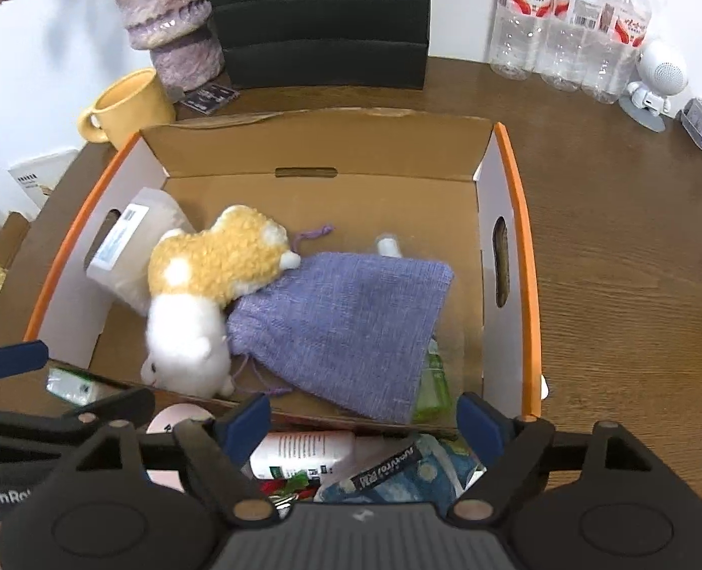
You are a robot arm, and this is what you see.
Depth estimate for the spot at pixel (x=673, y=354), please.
8.9 inches
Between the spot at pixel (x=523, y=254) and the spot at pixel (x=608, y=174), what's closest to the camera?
the spot at pixel (x=523, y=254)
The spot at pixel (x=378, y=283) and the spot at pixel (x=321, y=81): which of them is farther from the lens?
the spot at pixel (x=321, y=81)
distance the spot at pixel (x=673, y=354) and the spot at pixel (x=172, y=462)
13.7 inches
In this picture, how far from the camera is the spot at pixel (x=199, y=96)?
17.6 inches
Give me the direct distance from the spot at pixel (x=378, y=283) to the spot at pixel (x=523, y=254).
3.5 inches
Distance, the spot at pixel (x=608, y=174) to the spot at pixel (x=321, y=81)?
14.1 inches
